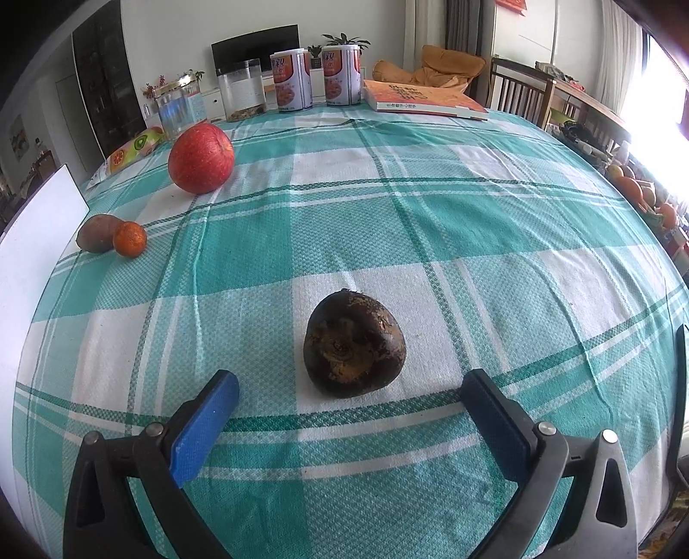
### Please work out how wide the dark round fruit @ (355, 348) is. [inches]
1.6

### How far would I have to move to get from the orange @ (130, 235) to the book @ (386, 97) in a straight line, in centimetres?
40.2

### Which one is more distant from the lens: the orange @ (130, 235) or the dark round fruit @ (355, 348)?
orange

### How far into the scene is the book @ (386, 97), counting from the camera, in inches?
13.2

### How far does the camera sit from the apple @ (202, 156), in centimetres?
17.6

